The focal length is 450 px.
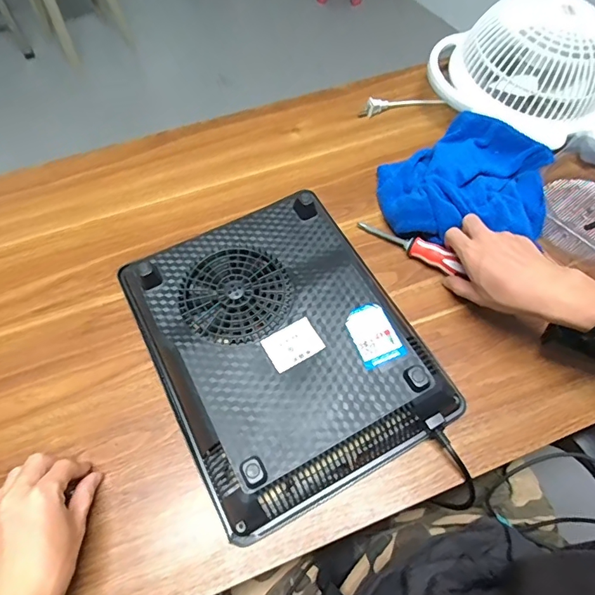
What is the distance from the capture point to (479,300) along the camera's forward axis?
1.609 ft

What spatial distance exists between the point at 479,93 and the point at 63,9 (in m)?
2.183

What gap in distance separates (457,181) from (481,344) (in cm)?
21.1

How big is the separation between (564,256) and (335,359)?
0.343 metres

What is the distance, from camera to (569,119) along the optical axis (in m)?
0.627

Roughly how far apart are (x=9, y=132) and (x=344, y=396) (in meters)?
2.410

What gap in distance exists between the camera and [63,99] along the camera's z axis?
216.6cm

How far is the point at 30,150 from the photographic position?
2.226 m

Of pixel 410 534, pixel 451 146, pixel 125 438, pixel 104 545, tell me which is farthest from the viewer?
pixel 451 146

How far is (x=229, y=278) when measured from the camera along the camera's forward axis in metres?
0.505

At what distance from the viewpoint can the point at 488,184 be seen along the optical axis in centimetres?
59.0

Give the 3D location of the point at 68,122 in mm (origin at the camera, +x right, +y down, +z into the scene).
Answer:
(-1124, -857, 2208)

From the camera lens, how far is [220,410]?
435mm

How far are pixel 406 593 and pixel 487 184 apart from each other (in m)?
0.505

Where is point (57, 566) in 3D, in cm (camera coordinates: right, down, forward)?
(-19.2, 21.5, 36.0)

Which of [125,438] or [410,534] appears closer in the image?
[125,438]

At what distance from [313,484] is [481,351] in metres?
0.244

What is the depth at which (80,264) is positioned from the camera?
22.77 inches

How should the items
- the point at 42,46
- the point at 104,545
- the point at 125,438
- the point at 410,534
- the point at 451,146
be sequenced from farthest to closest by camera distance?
the point at 42,46 > the point at 451,146 > the point at 410,534 > the point at 125,438 > the point at 104,545

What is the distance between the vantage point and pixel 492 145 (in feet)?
2.054

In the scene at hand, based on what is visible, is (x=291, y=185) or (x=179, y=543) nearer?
(x=179, y=543)

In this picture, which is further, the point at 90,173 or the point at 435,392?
the point at 90,173

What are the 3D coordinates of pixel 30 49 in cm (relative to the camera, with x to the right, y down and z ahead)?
(-119.2, -110.7, 200.9)
